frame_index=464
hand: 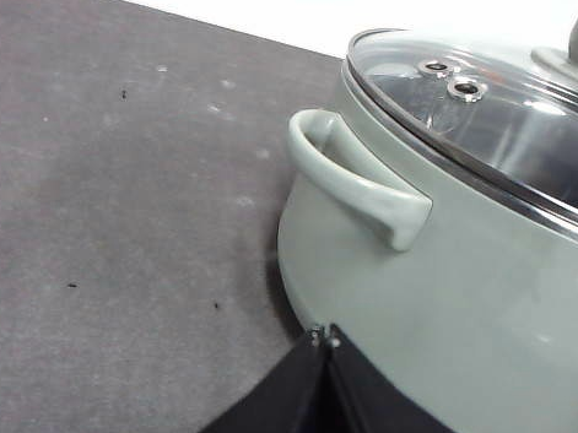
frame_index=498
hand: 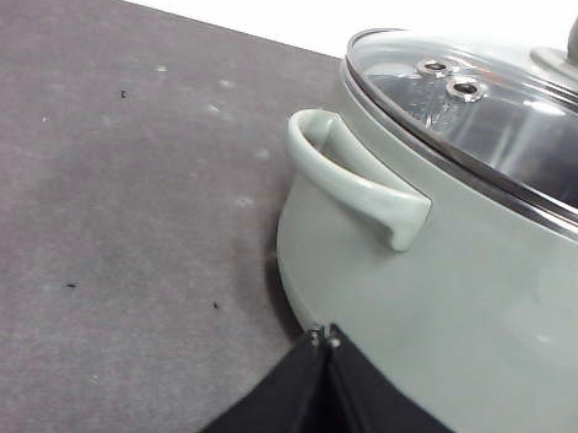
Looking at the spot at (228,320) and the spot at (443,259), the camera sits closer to the spot at (443,259).
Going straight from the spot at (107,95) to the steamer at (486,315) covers 376mm.
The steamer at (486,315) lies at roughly 203mm from the camera.
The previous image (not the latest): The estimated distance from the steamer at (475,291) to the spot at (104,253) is 200mm.
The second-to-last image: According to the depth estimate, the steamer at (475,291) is 203mm from the camera.
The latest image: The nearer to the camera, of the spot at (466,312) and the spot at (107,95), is the spot at (466,312).
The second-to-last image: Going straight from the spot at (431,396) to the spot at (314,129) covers 123mm.
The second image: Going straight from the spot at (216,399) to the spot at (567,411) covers 146mm.
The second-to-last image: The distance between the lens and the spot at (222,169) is 425mm.
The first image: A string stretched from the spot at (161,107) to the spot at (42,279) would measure 236mm.
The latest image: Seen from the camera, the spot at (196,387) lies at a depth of 253mm.
